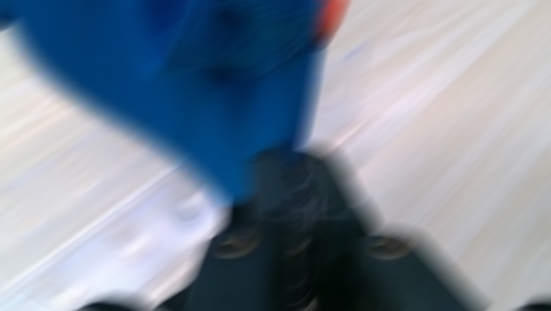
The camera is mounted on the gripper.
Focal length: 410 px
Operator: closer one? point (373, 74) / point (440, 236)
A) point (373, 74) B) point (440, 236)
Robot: B
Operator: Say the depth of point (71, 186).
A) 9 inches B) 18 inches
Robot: A
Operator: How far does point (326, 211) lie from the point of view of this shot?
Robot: 3 inches.
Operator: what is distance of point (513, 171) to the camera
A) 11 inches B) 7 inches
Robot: A
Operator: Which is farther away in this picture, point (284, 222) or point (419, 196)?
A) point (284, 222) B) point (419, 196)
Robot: B
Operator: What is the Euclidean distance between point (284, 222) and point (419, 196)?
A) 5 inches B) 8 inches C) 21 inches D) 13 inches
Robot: B
